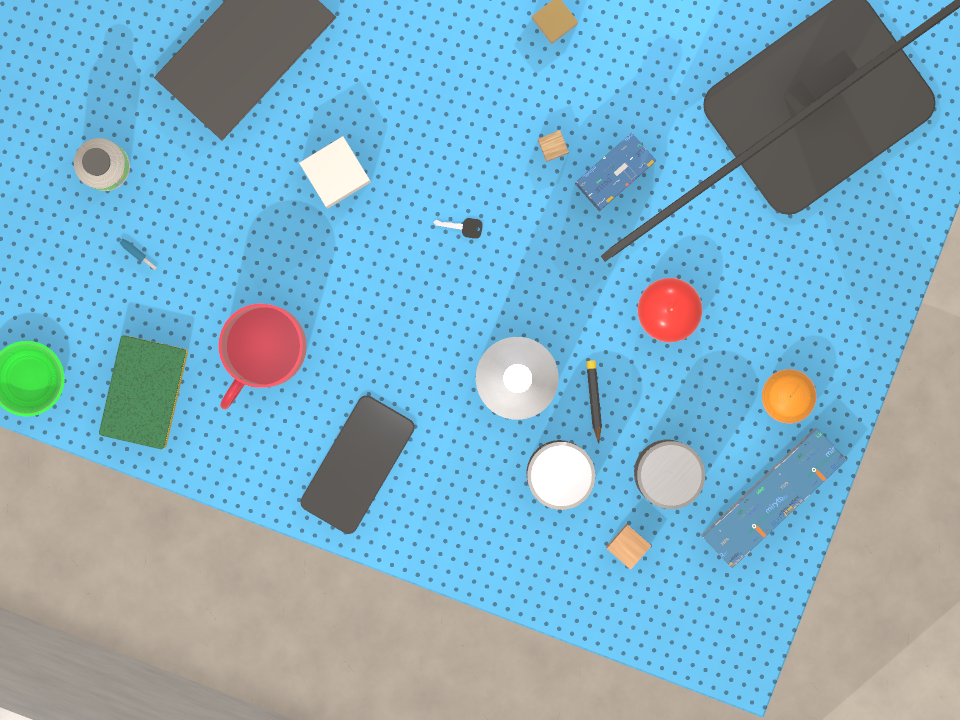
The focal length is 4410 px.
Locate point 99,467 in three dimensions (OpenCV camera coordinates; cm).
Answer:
(-50.2, 14.2, 581.0)

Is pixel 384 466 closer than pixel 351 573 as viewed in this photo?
Yes

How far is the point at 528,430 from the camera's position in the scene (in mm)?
4898

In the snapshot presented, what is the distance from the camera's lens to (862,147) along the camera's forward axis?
4.89 meters

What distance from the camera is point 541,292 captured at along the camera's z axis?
489.8 cm

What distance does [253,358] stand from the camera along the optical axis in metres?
4.89

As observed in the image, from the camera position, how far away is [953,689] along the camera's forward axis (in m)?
5.81

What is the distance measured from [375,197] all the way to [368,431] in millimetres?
260

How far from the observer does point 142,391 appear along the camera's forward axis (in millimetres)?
4859

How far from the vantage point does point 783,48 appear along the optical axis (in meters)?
4.89

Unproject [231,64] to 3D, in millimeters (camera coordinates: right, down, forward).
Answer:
(-275, -327, 4878)

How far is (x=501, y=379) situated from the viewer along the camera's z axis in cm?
461.4

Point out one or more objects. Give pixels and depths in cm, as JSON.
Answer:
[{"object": "block", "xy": [335, 172], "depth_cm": 484.1}, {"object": "bowl", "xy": [29, 378], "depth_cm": 489.4}]

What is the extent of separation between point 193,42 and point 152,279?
10.51 inches

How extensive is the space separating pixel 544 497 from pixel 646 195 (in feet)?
1.21

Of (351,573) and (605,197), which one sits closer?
(605,197)

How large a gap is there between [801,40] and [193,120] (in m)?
0.68
